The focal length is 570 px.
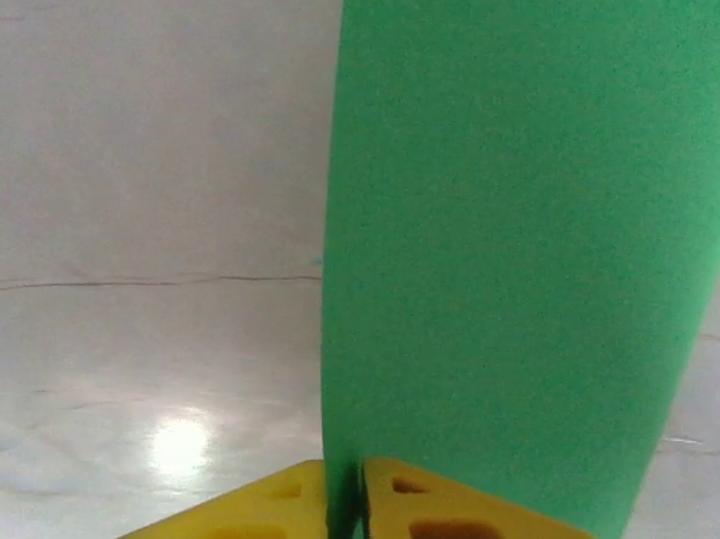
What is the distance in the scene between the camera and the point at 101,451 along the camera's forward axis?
128 mm

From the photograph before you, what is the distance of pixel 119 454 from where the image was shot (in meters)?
0.128

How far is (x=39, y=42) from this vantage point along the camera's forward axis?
0.351 feet

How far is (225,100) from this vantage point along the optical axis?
110mm

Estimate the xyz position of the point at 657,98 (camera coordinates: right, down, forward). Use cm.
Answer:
(5.7, -3.3, 11.0)

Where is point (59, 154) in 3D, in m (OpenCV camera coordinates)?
(-0.061, -0.023, 0.112)

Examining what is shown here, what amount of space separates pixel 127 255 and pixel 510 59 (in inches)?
3.39

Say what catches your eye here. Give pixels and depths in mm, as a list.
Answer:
- pale table (71, 147): 112 mm

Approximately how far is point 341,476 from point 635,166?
3.23 inches

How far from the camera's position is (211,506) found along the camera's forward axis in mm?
73

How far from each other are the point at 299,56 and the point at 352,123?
16 mm

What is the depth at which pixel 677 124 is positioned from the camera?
0.112 meters

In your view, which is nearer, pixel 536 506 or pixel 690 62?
pixel 690 62

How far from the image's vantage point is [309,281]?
0.119 m

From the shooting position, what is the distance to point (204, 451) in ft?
0.421
